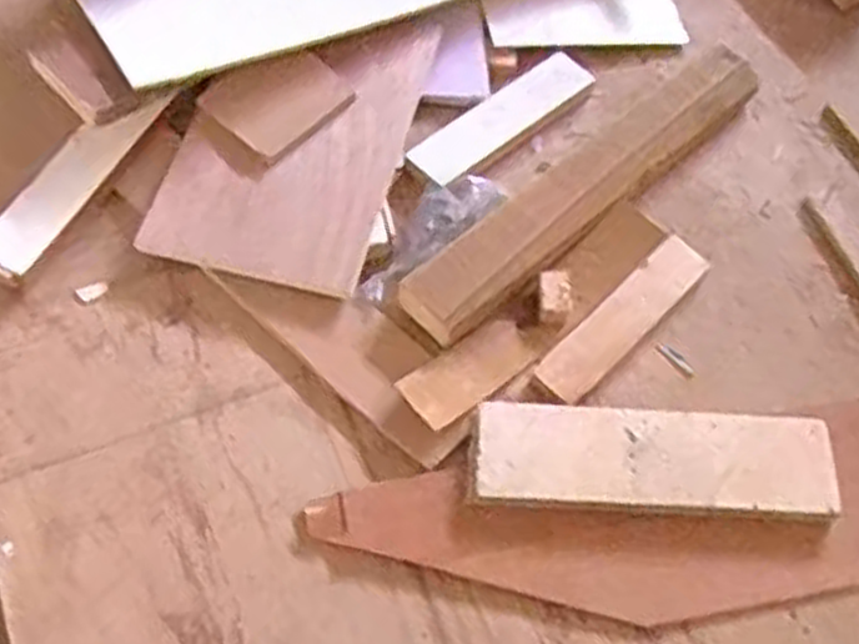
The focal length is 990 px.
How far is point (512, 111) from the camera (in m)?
0.820
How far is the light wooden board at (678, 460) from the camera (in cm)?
68.0
